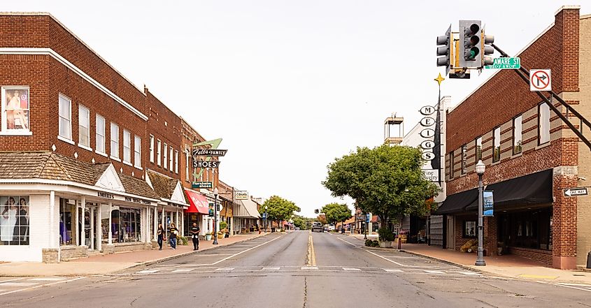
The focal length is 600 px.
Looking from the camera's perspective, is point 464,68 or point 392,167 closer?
point 464,68

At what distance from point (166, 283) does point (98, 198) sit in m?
12.7

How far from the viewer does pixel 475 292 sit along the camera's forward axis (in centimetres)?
1534

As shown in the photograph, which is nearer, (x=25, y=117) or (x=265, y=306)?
(x=265, y=306)

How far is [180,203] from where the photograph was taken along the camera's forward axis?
4466 centimetres

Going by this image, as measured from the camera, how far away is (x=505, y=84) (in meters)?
30.1

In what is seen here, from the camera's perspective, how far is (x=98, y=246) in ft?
96.3

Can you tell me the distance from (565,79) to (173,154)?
102 feet

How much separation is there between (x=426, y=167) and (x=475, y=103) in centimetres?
940

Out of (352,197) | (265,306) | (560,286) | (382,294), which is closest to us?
(265,306)

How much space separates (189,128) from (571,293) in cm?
4126

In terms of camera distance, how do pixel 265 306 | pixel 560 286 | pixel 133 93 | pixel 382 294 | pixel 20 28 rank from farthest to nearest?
pixel 133 93 > pixel 20 28 > pixel 560 286 > pixel 382 294 > pixel 265 306

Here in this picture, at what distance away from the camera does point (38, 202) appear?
23.5 meters

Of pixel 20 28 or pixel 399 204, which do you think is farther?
pixel 399 204

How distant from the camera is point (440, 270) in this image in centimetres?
2319

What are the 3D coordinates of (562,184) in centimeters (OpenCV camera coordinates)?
(1032, 119, 2311)

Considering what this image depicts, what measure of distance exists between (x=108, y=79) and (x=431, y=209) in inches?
966

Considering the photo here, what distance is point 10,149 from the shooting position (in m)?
23.9

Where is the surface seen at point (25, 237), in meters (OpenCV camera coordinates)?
(-10.63, 3.31, 23.56)

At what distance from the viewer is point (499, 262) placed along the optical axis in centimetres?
2770

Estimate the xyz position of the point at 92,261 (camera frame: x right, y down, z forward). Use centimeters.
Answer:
(-854, 453, 2517)

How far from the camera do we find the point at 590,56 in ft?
76.6

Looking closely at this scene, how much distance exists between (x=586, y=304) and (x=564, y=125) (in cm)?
1136
